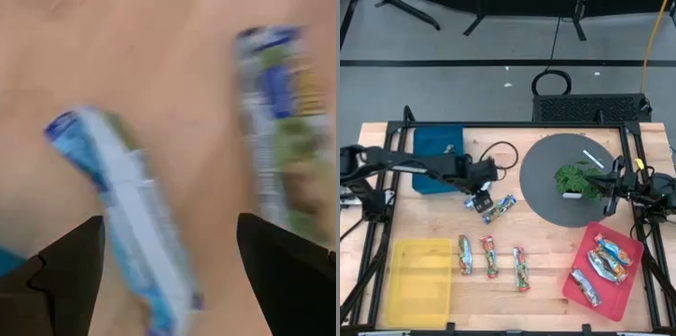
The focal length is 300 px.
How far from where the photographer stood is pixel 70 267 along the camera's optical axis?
0.068 m

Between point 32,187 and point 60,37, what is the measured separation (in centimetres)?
8.6

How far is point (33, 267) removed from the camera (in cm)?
6.5

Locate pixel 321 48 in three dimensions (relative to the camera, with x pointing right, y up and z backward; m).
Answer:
(0.085, 0.067, -0.176)

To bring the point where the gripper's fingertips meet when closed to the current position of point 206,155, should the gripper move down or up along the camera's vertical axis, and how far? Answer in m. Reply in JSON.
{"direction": "up", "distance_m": 0.027}

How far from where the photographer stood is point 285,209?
16.5cm

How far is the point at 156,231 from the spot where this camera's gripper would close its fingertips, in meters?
0.046

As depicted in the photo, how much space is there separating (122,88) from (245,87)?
0.220 ft

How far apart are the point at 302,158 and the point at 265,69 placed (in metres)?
0.051

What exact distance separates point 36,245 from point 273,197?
0.444 ft

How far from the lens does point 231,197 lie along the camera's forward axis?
175 millimetres

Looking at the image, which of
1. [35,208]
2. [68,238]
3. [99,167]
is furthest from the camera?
[35,208]

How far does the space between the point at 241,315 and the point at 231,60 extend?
14.6 centimetres

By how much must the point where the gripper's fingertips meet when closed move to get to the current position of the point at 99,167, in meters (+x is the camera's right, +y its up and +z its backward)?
(-0.035, 0.020, -0.038)

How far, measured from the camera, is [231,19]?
17.2cm

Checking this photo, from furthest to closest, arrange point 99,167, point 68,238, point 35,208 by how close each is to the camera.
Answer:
point 35,208 > point 99,167 > point 68,238

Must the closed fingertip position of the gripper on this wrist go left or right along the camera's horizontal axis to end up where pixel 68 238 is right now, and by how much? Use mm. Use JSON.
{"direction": "left", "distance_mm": 28}

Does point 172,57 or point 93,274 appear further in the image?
point 172,57

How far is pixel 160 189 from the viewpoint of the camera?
17.2cm

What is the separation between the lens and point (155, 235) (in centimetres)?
15.3

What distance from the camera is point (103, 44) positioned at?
16.8cm

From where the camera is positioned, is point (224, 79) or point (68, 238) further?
point (224, 79)

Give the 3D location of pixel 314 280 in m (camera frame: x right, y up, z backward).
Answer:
(0.032, -0.025, -0.070)

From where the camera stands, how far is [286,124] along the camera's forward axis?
16.4 centimetres

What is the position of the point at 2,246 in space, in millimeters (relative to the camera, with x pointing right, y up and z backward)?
(-97, -46, -168)

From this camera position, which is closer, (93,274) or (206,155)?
(93,274)

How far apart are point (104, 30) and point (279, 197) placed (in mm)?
132
